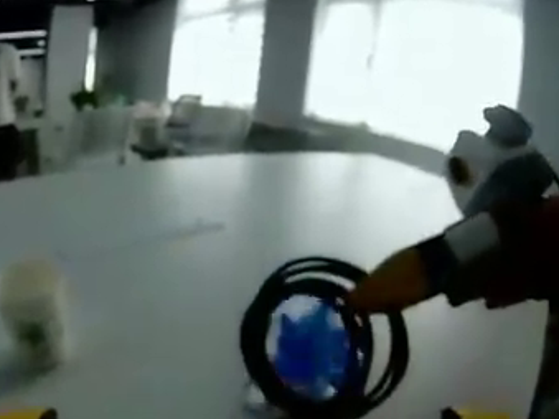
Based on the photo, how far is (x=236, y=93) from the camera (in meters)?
3.497

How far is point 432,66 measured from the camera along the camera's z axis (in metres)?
2.138

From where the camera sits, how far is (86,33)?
4490 mm

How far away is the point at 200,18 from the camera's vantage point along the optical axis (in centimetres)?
374.2

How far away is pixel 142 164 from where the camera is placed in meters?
1.073

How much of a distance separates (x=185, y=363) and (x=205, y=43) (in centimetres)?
411.8

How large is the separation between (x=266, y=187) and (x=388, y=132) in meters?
1.798

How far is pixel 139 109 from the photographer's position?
3.209 meters

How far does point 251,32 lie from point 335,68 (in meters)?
1.116

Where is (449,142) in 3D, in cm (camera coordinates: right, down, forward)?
(114.2, -48.2, 214.4)

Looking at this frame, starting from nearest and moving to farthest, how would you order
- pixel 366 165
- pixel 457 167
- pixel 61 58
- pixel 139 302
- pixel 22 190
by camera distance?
pixel 457 167 → pixel 139 302 → pixel 22 190 → pixel 366 165 → pixel 61 58

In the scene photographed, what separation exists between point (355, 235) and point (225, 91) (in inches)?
129.37

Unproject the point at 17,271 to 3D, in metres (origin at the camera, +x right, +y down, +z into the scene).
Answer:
(-0.235, 0.047, 0.247)

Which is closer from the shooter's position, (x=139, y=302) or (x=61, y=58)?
(x=139, y=302)

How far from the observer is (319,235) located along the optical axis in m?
0.655

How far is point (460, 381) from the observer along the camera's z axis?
303 mm

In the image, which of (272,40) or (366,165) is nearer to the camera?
(366,165)

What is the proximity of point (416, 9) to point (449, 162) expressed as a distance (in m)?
2.536

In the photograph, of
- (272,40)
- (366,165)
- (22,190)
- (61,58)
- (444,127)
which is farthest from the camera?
(61,58)

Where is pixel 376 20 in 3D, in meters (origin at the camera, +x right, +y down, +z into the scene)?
(0.767, -1.477, 2.359)

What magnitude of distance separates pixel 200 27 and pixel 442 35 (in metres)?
2.845

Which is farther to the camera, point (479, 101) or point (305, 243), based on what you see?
point (479, 101)

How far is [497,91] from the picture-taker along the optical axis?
6.084ft
